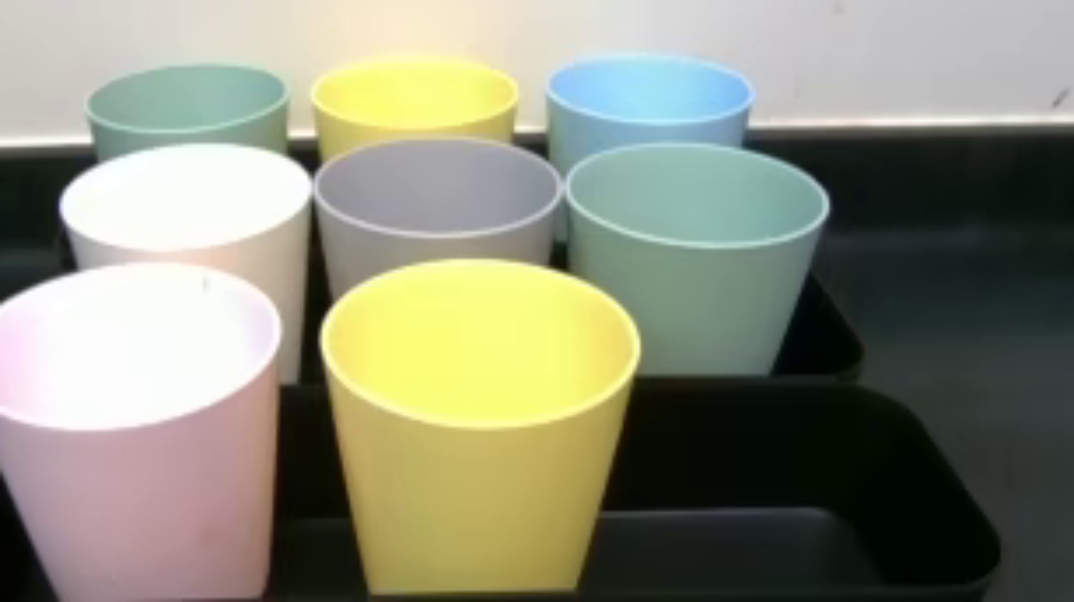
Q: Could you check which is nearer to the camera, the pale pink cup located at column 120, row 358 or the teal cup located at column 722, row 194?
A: For the pale pink cup located at column 120, row 358 versus the teal cup located at column 722, row 194, closer to the camera is the pale pink cup.
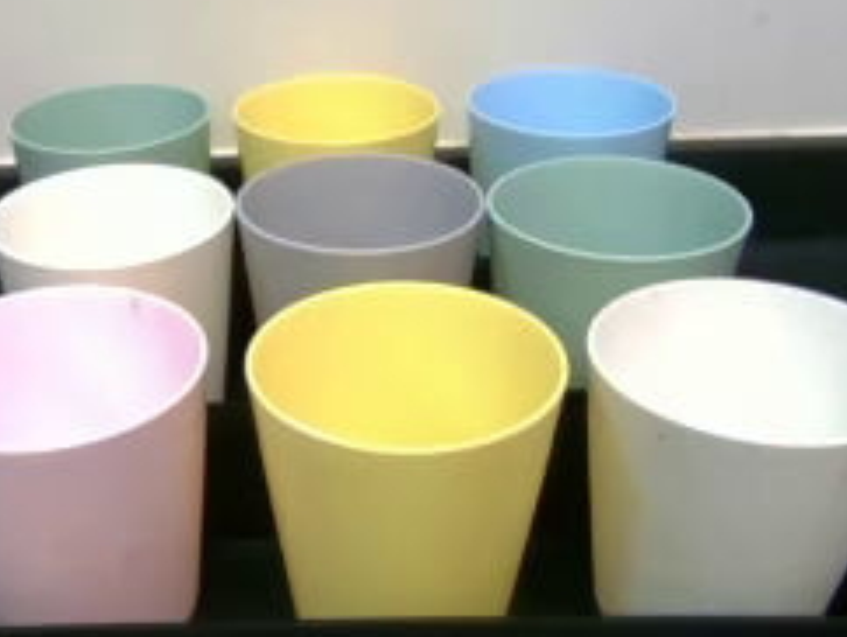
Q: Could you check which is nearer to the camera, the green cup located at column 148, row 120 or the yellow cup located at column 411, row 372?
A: For the green cup located at column 148, row 120 versus the yellow cup located at column 411, row 372, closer to the camera is the yellow cup.
